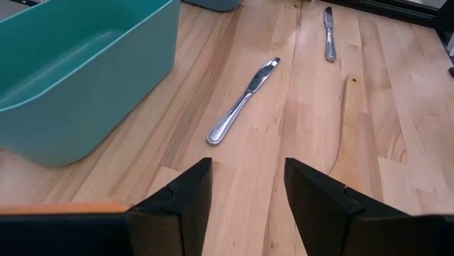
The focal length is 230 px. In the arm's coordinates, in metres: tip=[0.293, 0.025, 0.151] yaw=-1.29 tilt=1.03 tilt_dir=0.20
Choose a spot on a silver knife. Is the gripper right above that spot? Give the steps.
Silver knife: at (216, 134)
Going straight down, the gripper lands at: (221, 245)
Error right in the picture: about -0.010 m
Error up in the picture: about 0.129 m
Picture right, in the arm's axes = (cos(yaw), sin(yaw)) = (cos(-1.29), sin(-1.29)) = (0.277, -0.961)
Picture up, in the arm's axes = (-sin(yaw), cos(yaw)) = (0.961, 0.277)
Move = error right * picture right + error up * picture up = -0.010 * (0.277, -0.961) + 0.129 * (0.961, 0.277) = (0.121, 0.045) m
New position = tip + move = (0.293, 0.025) + (0.121, 0.045) = (0.414, 0.070) m
Length of the move = sqrt(0.121^2 + 0.045^2) = 0.129 m
Lined up (within 0.02 m)? 0.129 >= 0.02, so no
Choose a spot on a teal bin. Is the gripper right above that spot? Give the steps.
Teal bin: at (87, 49)
Going straight down, the gripper lands at: (221, 245)
Error right in the picture: about -0.218 m
Error up in the picture: about 0.271 m
Picture right, in the arm's axes = (cos(yaw), sin(yaw)) = (cos(-1.29), sin(-1.29)) = (0.277, -0.961)
Picture up, in the arm's axes = (-sin(yaw), cos(yaw)) = (0.961, 0.277)
Move = error right * picture right + error up * picture up = -0.218 * (0.277, -0.961) + 0.271 * (0.961, 0.277) = (0.200, 0.285) m
New position = tip + move = (0.293, 0.025) + (0.200, 0.285) = (0.493, 0.310) m
Length of the move = sqrt(0.200^2 + 0.285^2) = 0.348 m
Lined up (within 0.02 m)? 0.348 >= 0.02, so no
